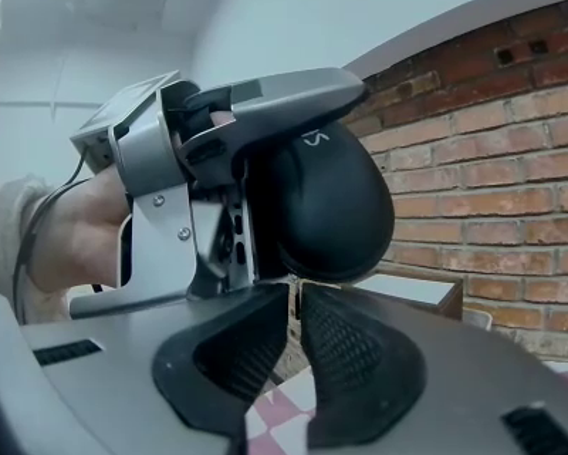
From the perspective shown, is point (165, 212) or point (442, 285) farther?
point (442, 285)

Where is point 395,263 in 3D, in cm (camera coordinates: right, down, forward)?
(28.9, 10.4, 53.0)

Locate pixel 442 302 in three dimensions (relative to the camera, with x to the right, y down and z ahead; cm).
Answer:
(23.3, 12.3, 27.8)

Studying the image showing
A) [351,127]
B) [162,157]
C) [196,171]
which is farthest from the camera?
[351,127]

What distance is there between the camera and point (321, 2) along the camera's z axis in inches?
15.74

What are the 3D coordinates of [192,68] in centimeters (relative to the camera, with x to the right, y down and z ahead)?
(-104.1, -165.8, 184.7)

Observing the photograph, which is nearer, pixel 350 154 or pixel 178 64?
pixel 350 154

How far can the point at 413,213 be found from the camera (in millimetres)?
468

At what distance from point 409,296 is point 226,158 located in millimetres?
354

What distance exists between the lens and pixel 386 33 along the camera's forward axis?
29.6 cm

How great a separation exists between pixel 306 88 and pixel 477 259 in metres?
0.49

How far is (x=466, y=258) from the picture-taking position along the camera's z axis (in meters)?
0.38

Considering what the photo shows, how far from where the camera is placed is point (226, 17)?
100.1cm

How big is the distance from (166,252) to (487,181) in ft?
1.69

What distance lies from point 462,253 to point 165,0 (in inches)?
109.46

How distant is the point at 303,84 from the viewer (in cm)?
10.5

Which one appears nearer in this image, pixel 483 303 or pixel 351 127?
pixel 483 303

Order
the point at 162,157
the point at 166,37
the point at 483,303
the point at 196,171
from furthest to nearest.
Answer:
the point at 166,37
the point at 483,303
the point at 196,171
the point at 162,157

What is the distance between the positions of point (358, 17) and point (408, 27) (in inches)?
5.76

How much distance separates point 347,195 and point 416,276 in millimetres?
491

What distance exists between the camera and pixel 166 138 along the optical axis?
9.9 centimetres

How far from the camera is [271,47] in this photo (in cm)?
63.1

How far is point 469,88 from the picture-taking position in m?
0.29
